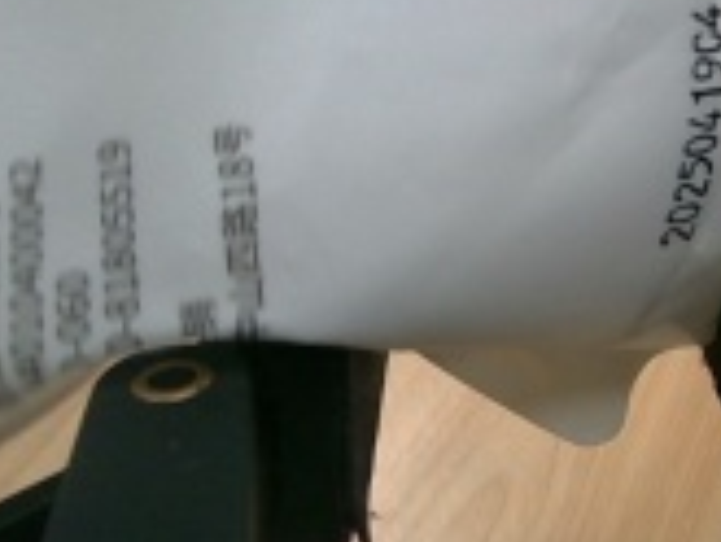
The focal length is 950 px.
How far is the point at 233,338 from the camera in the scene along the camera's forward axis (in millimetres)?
69

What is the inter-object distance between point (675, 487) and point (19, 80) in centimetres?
18.0

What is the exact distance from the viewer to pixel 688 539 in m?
0.200

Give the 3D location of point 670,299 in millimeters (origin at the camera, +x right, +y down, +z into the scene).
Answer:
(26, 2, 77)

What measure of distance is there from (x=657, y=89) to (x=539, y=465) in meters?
0.163

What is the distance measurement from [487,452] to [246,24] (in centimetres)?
16.9

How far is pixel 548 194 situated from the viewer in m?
0.066

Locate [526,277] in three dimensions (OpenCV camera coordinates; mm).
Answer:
(12, 0, 70)

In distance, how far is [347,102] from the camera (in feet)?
0.211

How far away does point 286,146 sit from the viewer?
6.6cm

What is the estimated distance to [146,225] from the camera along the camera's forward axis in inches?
2.71

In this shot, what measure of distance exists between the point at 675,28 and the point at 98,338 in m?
0.046

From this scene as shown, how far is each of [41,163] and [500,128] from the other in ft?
0.108

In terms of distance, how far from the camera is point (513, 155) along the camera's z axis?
65 mm

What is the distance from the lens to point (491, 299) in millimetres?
70

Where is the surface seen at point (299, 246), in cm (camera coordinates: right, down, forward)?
(-0.4, -0.2, 6.7)

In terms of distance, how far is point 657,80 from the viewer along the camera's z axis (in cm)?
6.4
